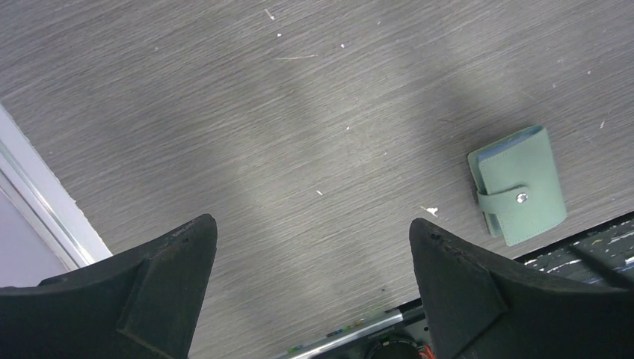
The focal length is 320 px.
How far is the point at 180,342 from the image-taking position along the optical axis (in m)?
0.109

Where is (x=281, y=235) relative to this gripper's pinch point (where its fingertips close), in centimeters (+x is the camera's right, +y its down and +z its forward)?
(-3.4, 3.8, 18.5)

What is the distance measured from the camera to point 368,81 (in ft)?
0.964

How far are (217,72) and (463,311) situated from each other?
265mm

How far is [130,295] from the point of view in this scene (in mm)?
80

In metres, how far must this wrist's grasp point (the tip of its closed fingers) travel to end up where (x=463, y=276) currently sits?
0.073

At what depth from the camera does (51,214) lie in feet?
1.052

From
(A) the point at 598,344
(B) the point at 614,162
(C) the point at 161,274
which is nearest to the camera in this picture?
(A) the point at 598,344

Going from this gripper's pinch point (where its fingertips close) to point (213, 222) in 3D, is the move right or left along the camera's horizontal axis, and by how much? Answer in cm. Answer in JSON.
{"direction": "left", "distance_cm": 4.4}

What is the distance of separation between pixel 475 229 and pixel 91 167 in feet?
1.287

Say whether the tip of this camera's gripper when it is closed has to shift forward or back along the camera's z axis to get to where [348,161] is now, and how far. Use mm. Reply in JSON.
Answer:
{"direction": "forward", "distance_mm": 166}

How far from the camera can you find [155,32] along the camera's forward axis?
0.268m

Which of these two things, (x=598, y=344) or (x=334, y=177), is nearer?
(x=598, y=344)

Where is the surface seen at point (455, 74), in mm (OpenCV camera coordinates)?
(129, -99, 298)

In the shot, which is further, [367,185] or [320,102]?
[367,185]

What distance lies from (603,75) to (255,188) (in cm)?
35.4

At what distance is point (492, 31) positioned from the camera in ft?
0.945

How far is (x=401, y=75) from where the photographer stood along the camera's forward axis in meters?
0.294

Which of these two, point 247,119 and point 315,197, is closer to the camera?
point 247,119

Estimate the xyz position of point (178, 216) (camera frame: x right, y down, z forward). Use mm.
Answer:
(-137, 35, 320)

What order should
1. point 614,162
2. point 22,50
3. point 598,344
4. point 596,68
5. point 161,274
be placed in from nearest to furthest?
point 598,344
point 161,274
point 22,50
point 596,68
point 614,162

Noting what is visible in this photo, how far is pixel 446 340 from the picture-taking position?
105 mm

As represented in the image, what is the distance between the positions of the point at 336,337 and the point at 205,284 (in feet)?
0.959

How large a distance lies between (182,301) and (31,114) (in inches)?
11.17

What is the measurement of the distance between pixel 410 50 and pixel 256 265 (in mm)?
260

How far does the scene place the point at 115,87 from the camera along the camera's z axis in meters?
0.279

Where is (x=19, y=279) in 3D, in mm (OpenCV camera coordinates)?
(-304, 100, 327)
